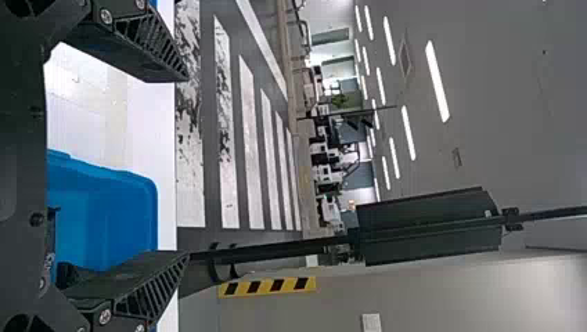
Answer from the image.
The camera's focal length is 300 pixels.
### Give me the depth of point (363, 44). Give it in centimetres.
Around 772.4 centimetres

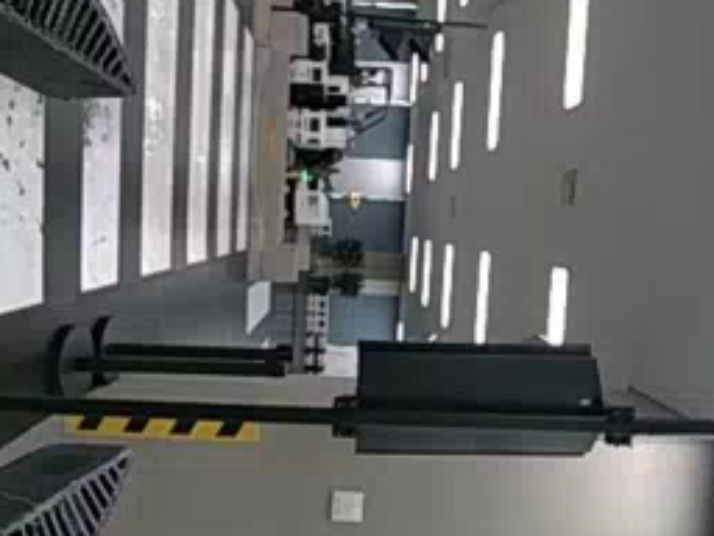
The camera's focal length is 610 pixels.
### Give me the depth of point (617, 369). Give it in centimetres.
Around 345.9 centimetres

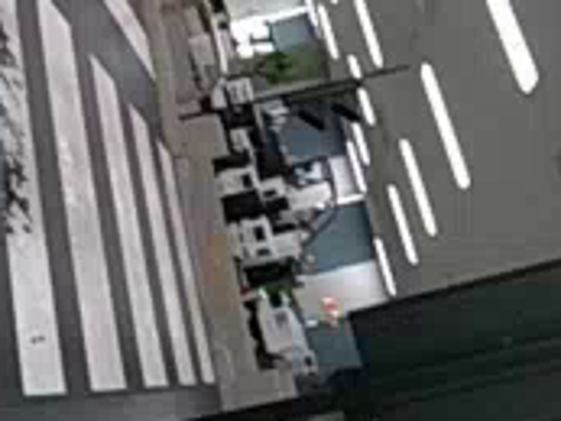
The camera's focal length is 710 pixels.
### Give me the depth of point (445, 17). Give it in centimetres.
Around 602.5 centimetres

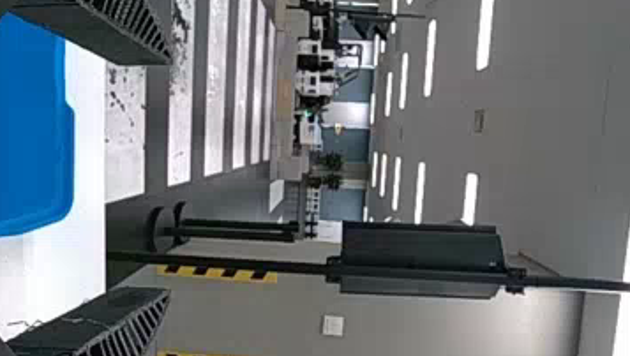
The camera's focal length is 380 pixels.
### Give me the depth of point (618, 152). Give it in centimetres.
Around 212.1 centimetres

